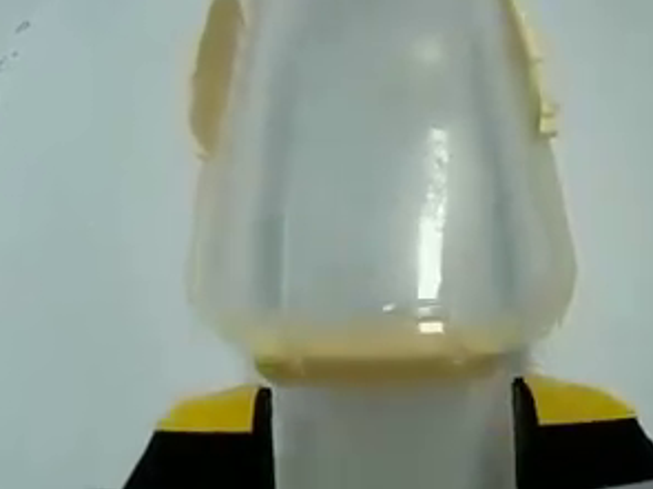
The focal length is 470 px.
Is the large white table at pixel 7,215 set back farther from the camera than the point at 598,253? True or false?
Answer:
True.
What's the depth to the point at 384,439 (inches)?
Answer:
6.8
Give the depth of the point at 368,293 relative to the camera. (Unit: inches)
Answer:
7.6
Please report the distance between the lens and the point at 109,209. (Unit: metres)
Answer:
0.234
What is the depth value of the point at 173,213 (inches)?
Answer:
8.8
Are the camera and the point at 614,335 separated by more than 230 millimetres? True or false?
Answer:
False.
